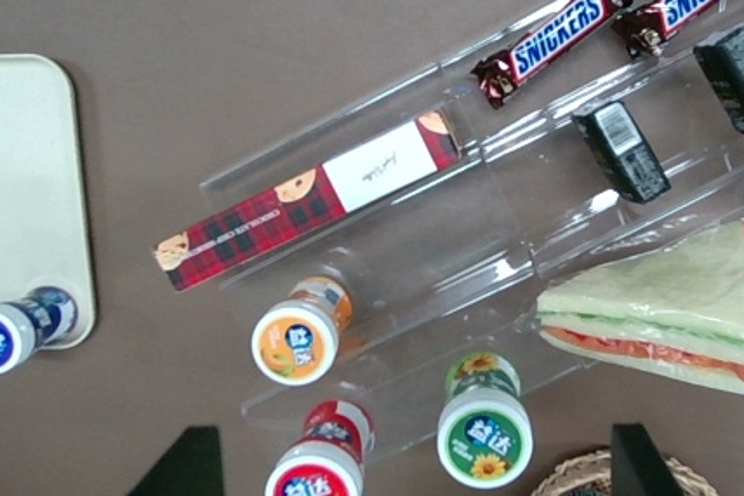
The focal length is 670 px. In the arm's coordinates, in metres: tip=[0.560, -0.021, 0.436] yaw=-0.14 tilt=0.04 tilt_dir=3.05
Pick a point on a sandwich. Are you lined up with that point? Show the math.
Sandwich: at (678, 312)
Going straight down, the gripper lands at: (475, 196)
Gap right in the picture ≈ 0.121 m
Gap up in the picture ≈ -0.042 m
Picture right, in the arm's axes = (cos(yaw), sin(yaw)) = (cos(-0.14), sin(-0.14)) = (0.990, -0.140)
Picture up, in the arm's axes = (-sin(yaw), cos(yaw)) = (0.140, 0.990)
Move = gap right × picture right + gap up × picture up = 0.121 × (0.990, -0.140) + (-0.042) × (0.140, 0.990) = (0.114, -0.059) m
New position = tip + move = (0.560, -0.021) + (0.114, -0.059) = (0.674, -0.080) m
Distance to move = √(0.114² + (-0.059)²) = 0.128 m
Lined up (within 0.02 m)? 0.128 ≥ 0.02, so no
